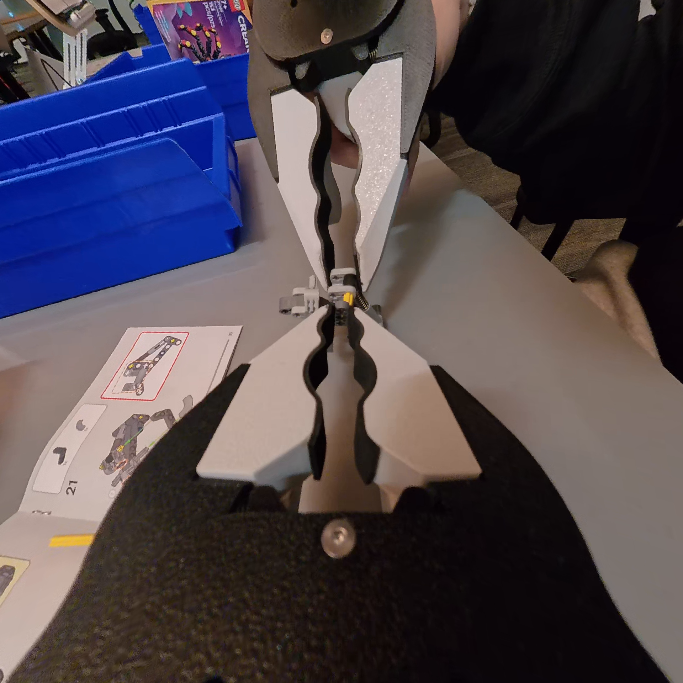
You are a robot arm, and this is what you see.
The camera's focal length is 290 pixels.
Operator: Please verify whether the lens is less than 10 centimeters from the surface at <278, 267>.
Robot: No
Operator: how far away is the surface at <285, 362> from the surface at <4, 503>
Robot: Roughly 22.1 centimeters
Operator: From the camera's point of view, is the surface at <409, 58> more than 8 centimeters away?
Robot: Yes
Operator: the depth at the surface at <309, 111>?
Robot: Roughly 14.2 centimeters
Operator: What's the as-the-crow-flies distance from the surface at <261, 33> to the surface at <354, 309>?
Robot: Roughly 14.1 centimeters
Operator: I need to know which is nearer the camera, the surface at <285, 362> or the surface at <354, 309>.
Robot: The surface at <285, 362>
